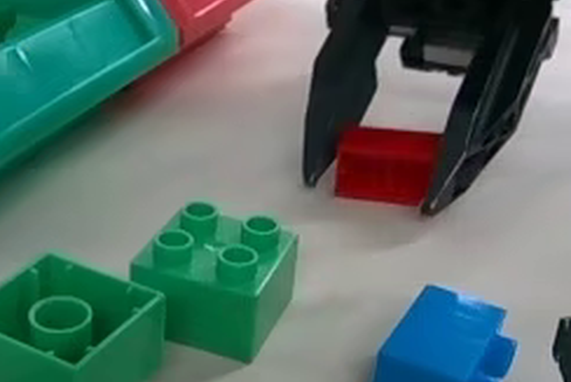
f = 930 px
[request] Wider than 0.015 m? I mean the red block at pixel x=384, y=165. Reply YES or NO.
[reply] YES
[request] Which of these is closer to the viewer: the blue block at pixel x=448, y=357 or the red block at pixel x=384, y=165?
[reply] blue block
[request] How far back from the lens is the green block at pixel x=62, y=340 in m? Leave out the unit.
[reply] 0.188
